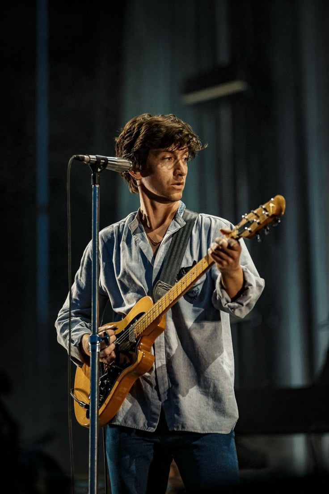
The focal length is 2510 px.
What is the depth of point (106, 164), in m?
6.225
